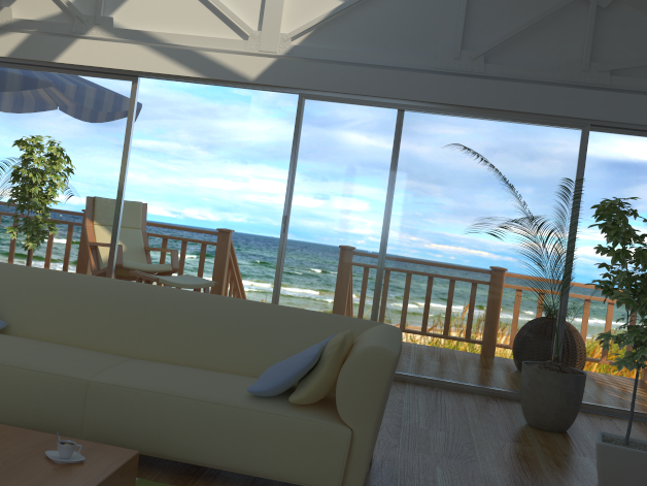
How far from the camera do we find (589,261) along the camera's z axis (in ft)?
21.6

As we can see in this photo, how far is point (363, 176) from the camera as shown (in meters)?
6.70

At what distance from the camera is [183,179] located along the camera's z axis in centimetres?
1330

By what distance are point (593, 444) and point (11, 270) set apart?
3.44 m

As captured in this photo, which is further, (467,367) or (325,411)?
(467,367)

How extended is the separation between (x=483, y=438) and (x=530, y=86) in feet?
8.39

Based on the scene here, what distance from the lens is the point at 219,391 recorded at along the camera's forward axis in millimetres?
3737

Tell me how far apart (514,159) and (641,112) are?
885 mm

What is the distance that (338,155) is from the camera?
6.71 metres

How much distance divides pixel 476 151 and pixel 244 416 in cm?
355

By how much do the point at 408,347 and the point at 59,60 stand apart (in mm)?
3417

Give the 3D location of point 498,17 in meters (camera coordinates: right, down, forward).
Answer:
(1.25, -1.62, 6.59)

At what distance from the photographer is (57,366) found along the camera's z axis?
12.4 feet

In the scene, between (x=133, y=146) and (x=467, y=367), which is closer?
(x=467, y=367)

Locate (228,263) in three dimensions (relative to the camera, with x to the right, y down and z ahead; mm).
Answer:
(-937, 202, 8949)

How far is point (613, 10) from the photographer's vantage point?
6505 mm

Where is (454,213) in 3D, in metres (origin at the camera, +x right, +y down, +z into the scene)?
(0.93, -0.22, 6.63)

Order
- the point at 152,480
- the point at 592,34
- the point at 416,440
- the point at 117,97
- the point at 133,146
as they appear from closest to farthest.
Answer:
1. the point at 152,480
2. the point at 416,440
3. the point at 592,34
4. the point at 117,97
5. the point at 133,146

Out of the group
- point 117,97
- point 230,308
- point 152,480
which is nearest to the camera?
point 152,480

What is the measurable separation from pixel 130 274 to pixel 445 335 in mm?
3049

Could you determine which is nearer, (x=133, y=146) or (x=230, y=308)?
(x=230, y=308)

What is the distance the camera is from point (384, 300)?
22.0ft

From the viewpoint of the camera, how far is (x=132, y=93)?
22.7ft
